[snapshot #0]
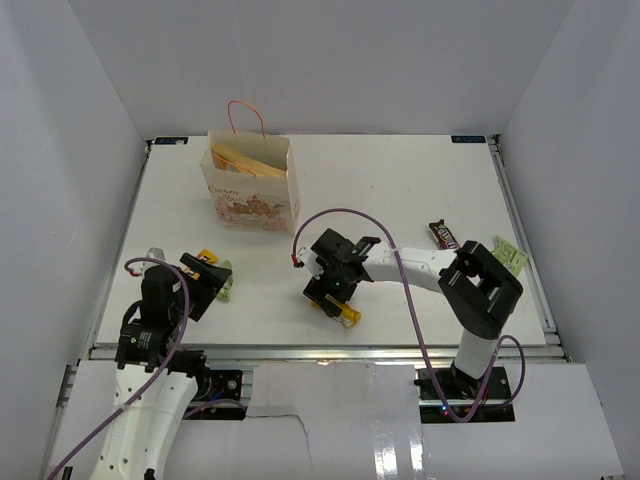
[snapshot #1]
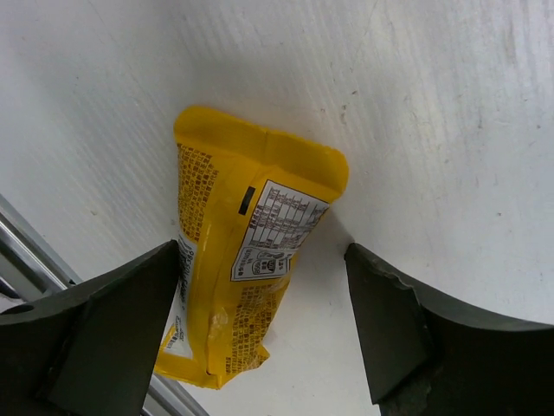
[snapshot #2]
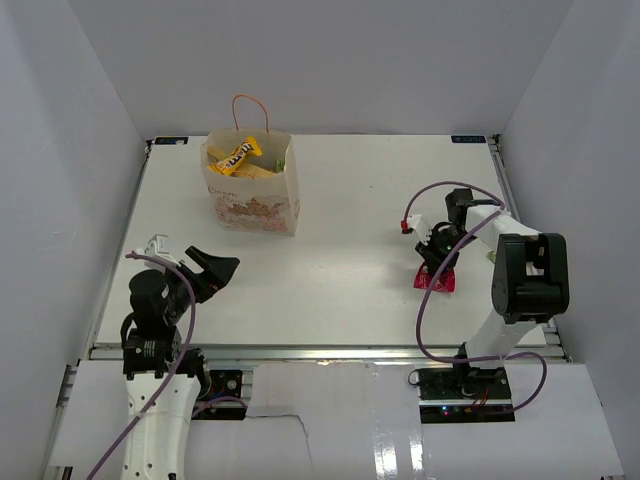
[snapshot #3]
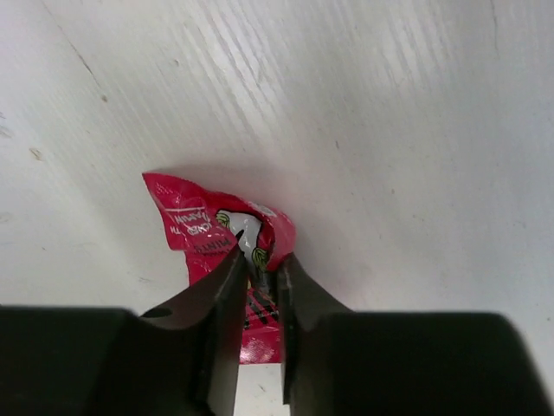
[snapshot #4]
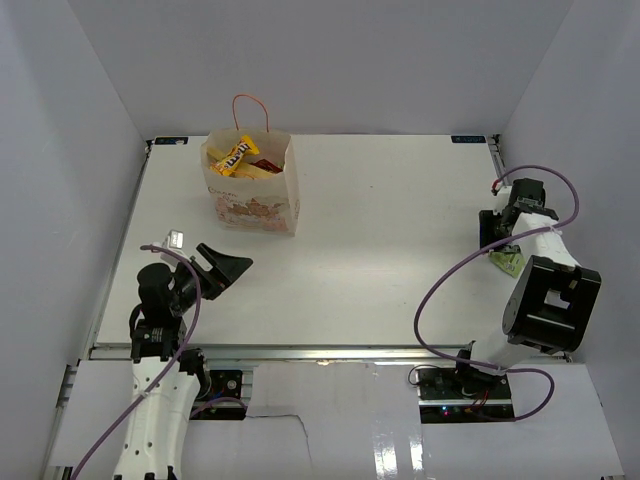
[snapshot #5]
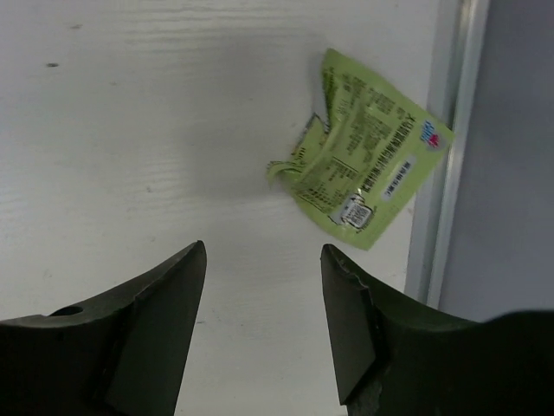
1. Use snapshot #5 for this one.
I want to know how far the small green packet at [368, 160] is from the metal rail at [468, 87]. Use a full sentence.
The small green packet at [368, 160] and the metal rail at [468, 87] sit about 7.0 centimeters from each other.
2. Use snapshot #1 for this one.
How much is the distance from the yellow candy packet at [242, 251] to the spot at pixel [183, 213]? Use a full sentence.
The distance of the yellow candy packet at [242, 251] from the spot at pixel [183, 213] is about 2.6 centimeters.
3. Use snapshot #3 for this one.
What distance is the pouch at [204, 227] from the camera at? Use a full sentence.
The camera sees the pouch at [204, 227] at a depth of 13.6 centimeters.
